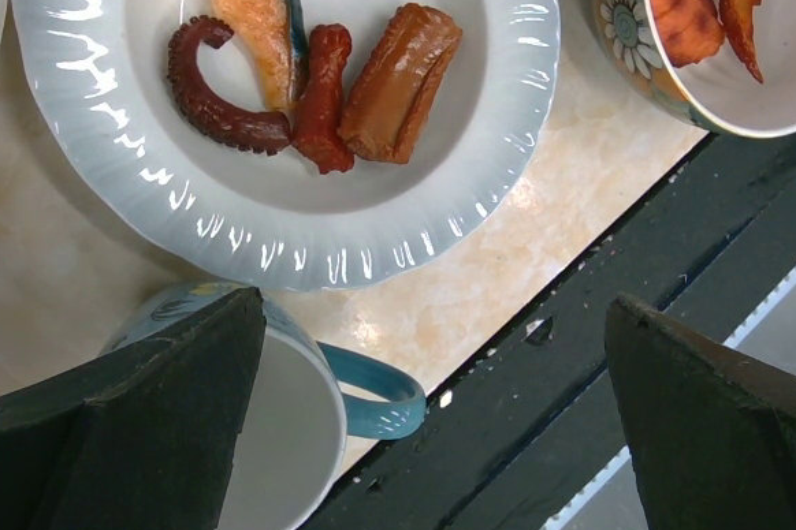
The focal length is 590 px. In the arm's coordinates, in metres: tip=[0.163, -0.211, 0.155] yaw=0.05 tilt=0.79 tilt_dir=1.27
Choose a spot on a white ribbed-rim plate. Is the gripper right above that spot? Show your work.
White ribbed-rim plate: at (279, 226)
Going straight down, the gripper lands at: (342, 244)
Gap right in the image: about -0.026 m
Gap up in the image: about 0.009 m
Image right, in the arm's axes = (cos(yaw), sin(yaw)) = (cos(0.05), sin(0.05)) = (0.999, 0.050)
Image up, in the arm's axes = (-sin(yaw), cos(yaw)) = (-0.050, 0.999)
Move = gap right * image right + gap up * image up = -0.026 * (0.999, 0.050) + 0.009 * (-0.050, 0.999) = (-0.026, 0.008) m
Target = tip + move = (0.163, -0.211) + (-0.026, 0.008) = (0.137, -0.203) m
Distance to move = sqrt((-0.026)^2 + 0.008^2) = 0.027 m
Lined up (within 0.02 m)? 0.027 >= 0.02, so no
